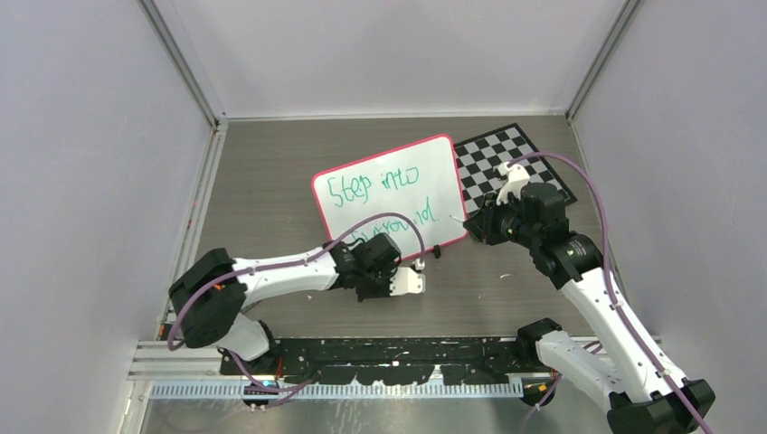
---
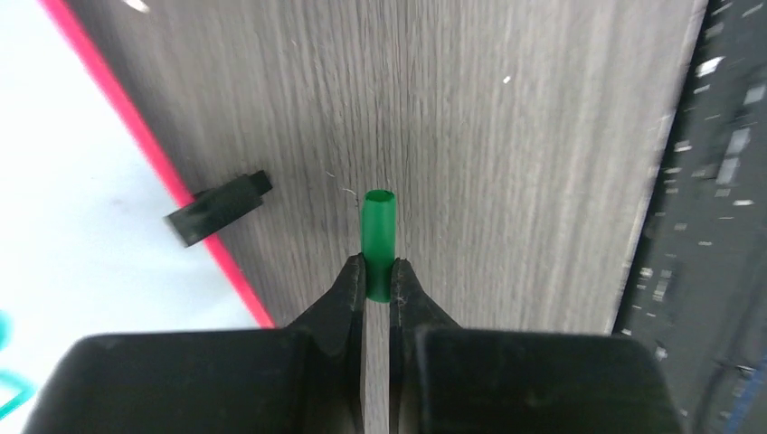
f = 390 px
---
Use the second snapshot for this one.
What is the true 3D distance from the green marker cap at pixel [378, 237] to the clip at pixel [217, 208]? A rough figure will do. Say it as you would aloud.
Six centimetres.

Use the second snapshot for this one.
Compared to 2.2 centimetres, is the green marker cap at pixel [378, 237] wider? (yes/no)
No.

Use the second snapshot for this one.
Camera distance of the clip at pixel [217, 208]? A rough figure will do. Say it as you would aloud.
Fourteen centimetres.

